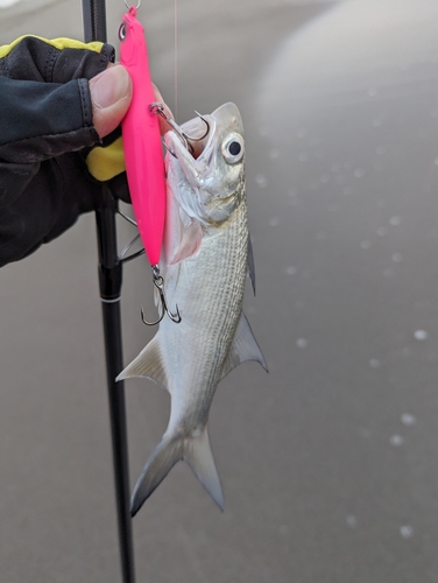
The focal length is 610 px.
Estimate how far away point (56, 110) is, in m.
0.207
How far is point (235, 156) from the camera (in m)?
0.232
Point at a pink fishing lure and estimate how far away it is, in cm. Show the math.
Position in the image: (142, 139)
Edges: (131, 8), (154, 262)
Size in the image = √((154 - 131)² + (262 - 8)²) = 255 px
True size ≈ 9.0 cm
Depth = focal length × true size / size in the image = 610 × 9.0 / 255 = 21.5 cm
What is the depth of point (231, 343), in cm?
25.8
